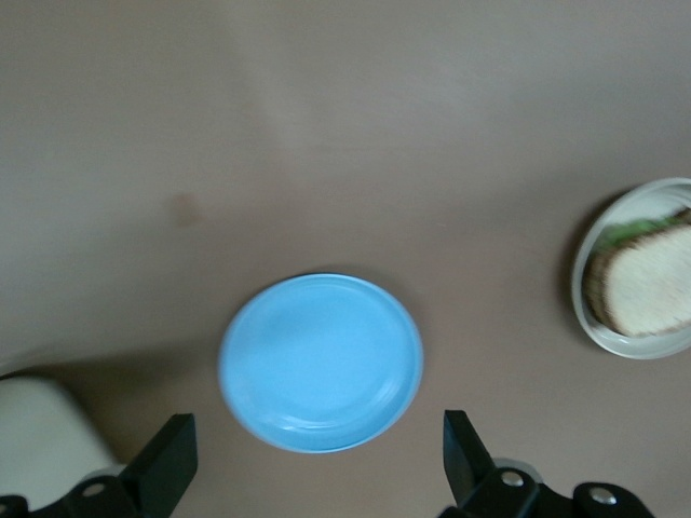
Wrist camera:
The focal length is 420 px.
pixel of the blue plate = x=321, y=362
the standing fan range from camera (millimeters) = not visible
